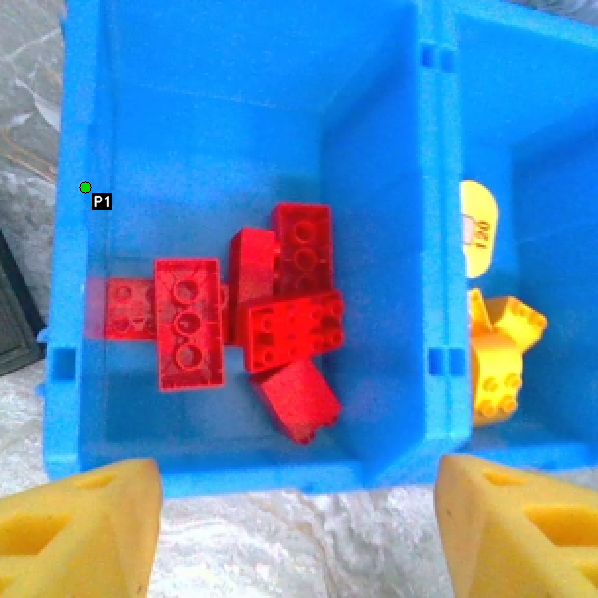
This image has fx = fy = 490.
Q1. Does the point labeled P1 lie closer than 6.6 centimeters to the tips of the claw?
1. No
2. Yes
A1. 1. No

